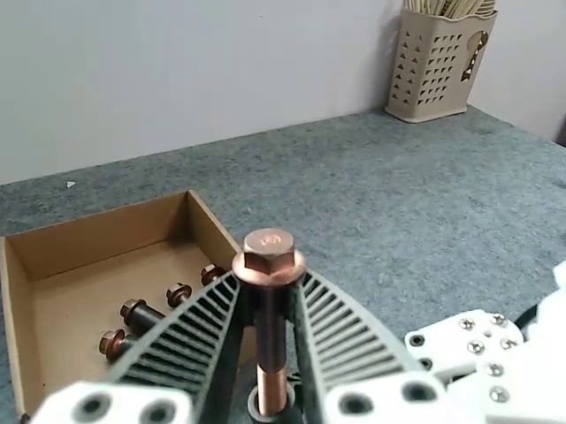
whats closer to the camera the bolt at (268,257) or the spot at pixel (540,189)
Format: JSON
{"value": "bolt at (268,257)"}
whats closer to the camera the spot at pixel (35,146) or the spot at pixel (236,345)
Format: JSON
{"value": "spot at pixel (236,345)"}
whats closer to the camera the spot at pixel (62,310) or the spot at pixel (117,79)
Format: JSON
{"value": "spot at pixel (62,310)"}
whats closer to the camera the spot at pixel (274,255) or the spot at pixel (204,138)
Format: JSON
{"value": "spot at pixel (274,255)"}
